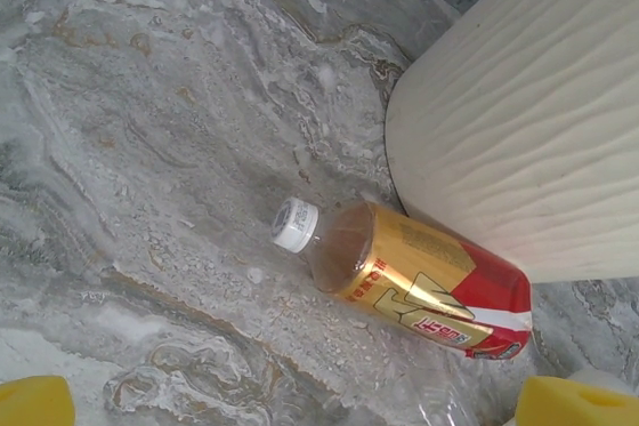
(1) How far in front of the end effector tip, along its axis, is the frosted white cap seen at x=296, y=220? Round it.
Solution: 0.17 meters
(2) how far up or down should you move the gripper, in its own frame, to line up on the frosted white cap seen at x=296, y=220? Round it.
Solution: 0.03 meters down
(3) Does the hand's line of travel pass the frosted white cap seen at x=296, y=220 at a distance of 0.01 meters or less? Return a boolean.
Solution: false
